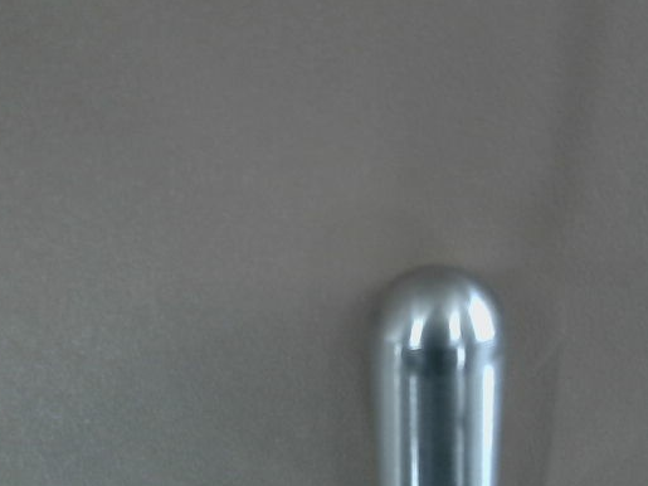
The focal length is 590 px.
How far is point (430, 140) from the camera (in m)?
0.100
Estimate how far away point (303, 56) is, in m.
0.094
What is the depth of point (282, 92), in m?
0.096
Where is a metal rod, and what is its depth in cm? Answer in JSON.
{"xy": [438, 339], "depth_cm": 11.2}
